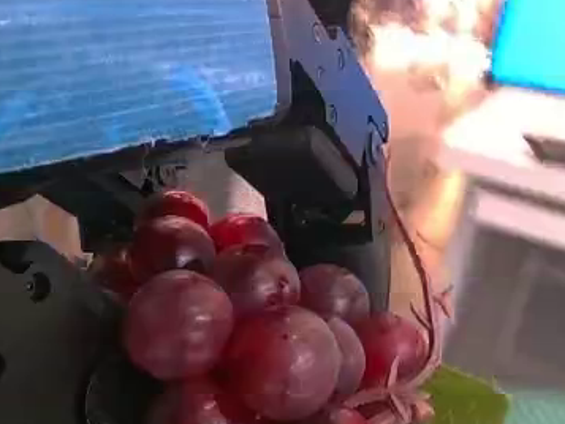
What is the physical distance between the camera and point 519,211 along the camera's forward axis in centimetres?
128.8

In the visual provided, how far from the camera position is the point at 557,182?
4.001 feet

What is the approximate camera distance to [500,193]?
4.250 feet

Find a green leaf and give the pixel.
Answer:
(455,416)

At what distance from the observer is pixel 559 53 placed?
4.177 ft
